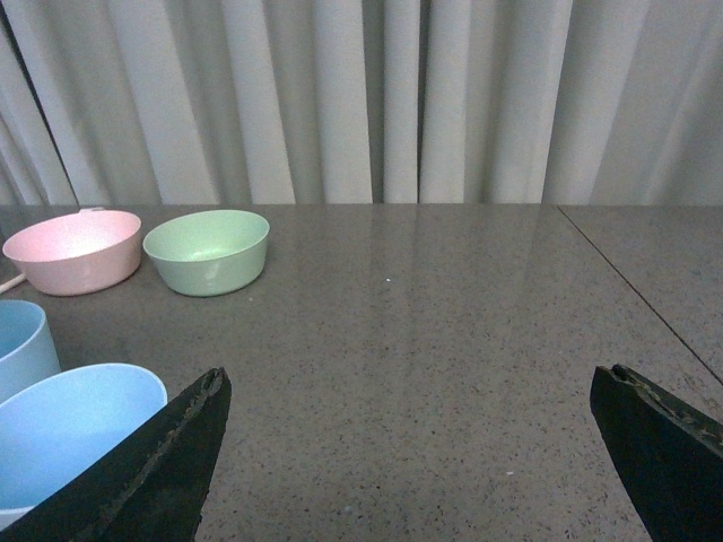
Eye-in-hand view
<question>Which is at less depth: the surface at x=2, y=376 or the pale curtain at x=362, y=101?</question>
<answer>surface at x=2, y=376</answer>
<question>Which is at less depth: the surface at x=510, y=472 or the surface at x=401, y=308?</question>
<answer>surface at x=510, y=472</answer>
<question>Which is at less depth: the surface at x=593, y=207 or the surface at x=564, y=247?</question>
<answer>surface at x=564, y=247</answer>
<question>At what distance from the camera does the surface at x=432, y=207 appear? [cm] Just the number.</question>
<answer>61.3</answer>
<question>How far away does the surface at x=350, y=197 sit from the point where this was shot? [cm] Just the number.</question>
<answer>62.6</answer>
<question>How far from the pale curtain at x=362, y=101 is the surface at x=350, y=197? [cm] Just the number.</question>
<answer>12.8</answer>
